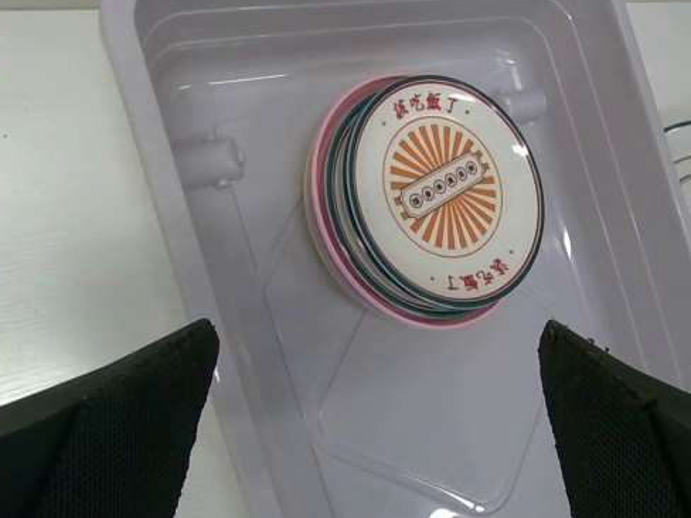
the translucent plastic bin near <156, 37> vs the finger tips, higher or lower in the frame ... higher
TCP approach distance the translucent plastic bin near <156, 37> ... 230 mm
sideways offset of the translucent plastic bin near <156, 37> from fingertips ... left by 138 mm
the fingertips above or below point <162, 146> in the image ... below
